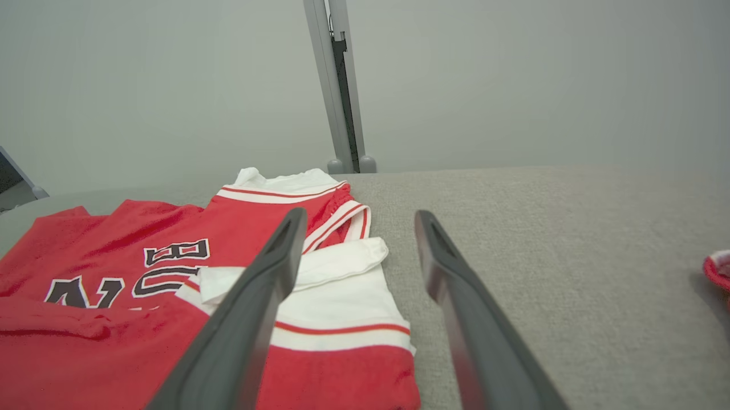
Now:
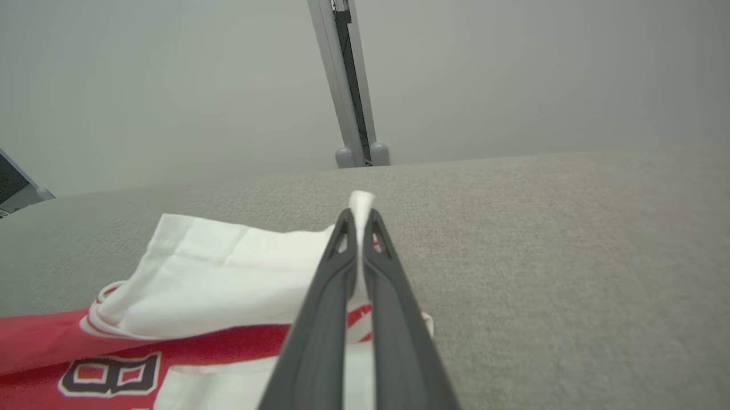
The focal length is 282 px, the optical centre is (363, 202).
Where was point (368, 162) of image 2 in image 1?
[357, 171]
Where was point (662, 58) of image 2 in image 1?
[610, 92]
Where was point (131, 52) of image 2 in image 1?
[145, 64]
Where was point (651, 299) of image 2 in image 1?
[561, 265]
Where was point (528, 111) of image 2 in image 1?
[498, 134]
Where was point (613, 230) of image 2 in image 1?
[542, 220]
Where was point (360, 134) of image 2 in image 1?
[351, 149]
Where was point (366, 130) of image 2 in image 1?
[357, 145]
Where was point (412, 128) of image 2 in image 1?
[397, 145]
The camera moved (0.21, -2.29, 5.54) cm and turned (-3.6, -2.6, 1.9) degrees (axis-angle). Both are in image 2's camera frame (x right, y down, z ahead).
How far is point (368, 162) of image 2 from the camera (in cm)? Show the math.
Match in image 1: (357, 171)
Lens distortion: small
Without the rotation = (357, 171) rotated by (3.6, 2.6, -1.9) degrees = (368, 153)
Shift in y = 153 − 162 = -9 px, too small to triangulate
Depth ≈ 63.4 cm
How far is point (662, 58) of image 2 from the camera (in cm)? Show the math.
Match in image 1: (610, 92)
Lens distortion: too large to triangulate
Depth ≈ 42.3 cm
